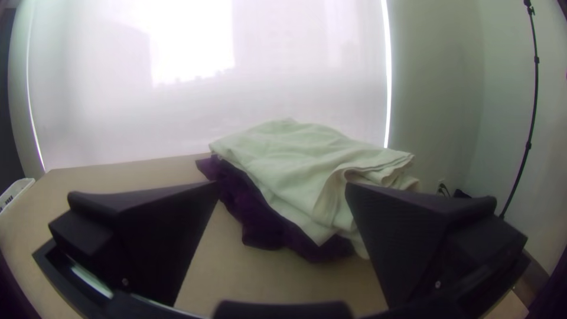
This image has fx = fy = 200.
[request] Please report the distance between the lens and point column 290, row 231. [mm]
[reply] The depth is 205mm.
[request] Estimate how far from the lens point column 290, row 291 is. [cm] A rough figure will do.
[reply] Roughly 16cm.
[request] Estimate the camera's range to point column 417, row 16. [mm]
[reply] About 649mm.
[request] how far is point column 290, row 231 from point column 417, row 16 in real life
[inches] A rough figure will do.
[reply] Straight line: 39in.
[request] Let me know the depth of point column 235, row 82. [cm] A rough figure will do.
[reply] Close to 61cm.
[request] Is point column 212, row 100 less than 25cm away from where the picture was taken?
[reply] No.
